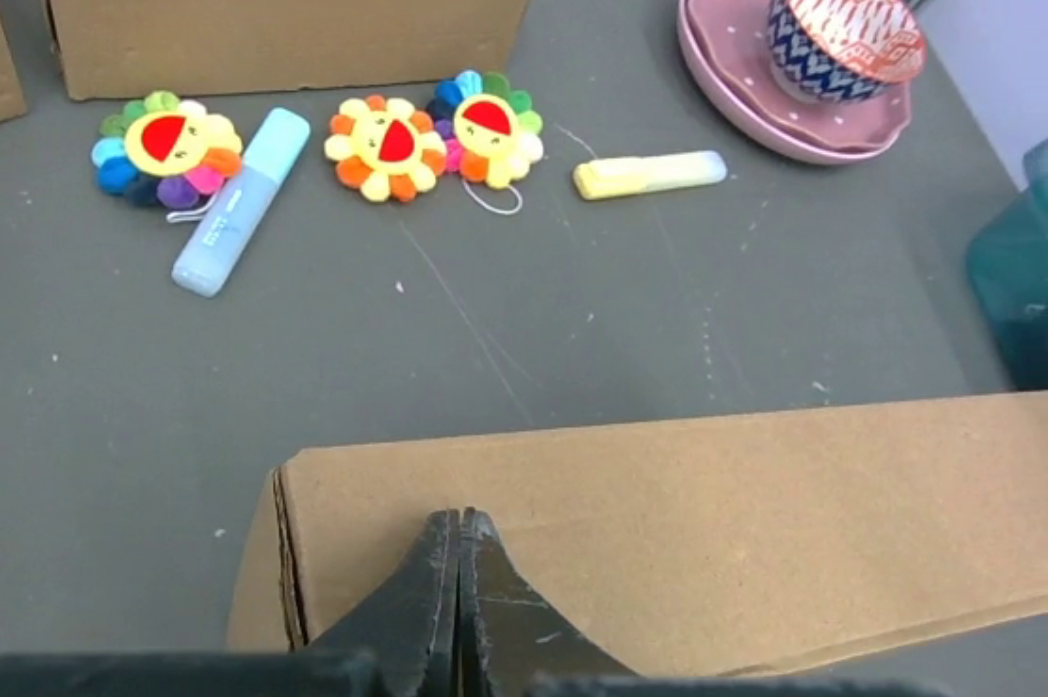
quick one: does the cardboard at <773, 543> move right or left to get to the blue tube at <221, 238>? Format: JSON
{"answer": "left"}

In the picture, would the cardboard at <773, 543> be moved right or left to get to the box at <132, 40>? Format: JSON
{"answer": "left"}

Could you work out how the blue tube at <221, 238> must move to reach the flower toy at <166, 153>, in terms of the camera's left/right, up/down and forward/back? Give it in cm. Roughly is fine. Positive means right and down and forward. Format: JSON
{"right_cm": -3, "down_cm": -4, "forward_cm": 0}

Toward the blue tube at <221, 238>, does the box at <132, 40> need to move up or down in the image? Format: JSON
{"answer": "down"}

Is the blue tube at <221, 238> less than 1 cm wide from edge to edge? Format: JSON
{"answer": false}

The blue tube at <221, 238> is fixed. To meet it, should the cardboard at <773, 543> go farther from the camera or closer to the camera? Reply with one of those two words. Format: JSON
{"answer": "farther"}

